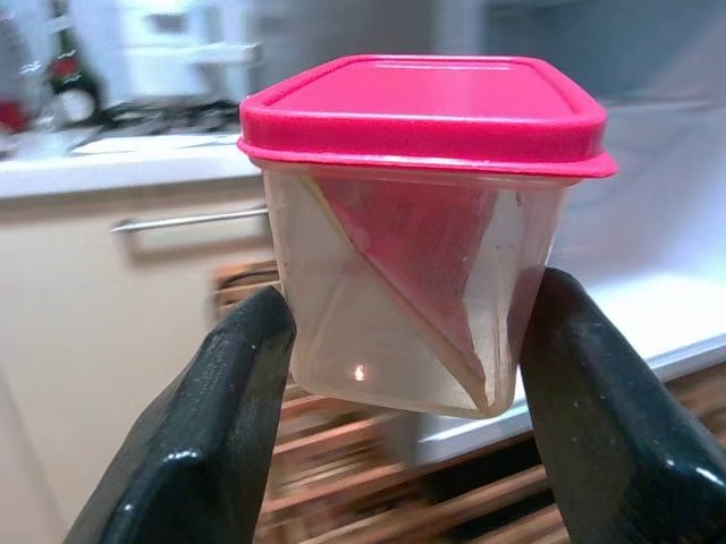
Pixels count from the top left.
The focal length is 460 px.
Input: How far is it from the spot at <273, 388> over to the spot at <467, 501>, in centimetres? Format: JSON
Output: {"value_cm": 26.9}
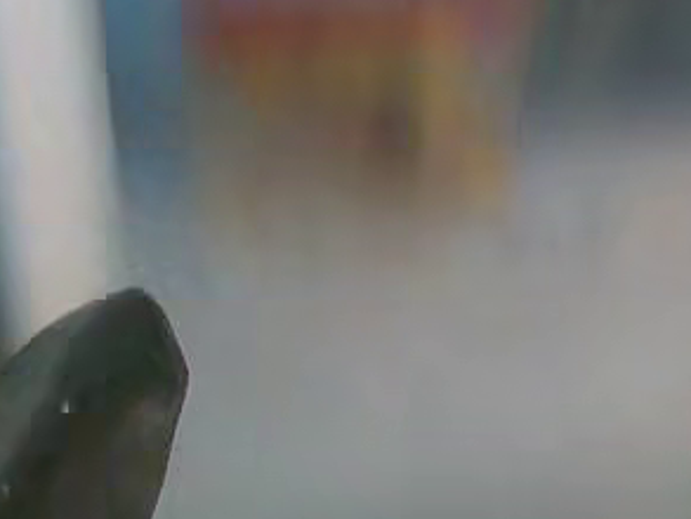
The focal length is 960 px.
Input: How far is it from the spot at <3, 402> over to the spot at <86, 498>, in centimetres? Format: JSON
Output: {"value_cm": 1.0}
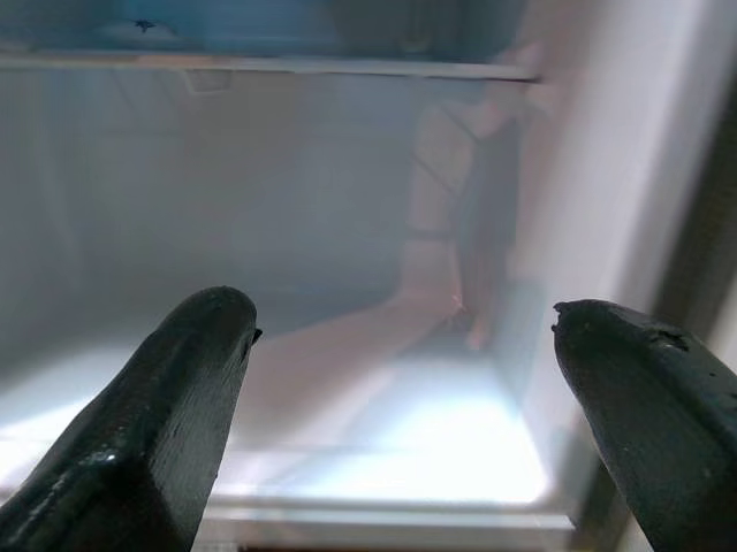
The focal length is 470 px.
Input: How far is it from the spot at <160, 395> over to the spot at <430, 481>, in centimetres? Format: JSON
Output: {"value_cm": 18.6}
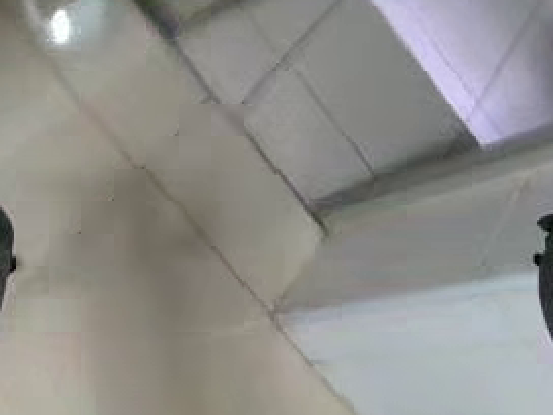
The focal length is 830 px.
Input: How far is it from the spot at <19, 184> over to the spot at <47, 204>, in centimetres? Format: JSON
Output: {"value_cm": 3.5}
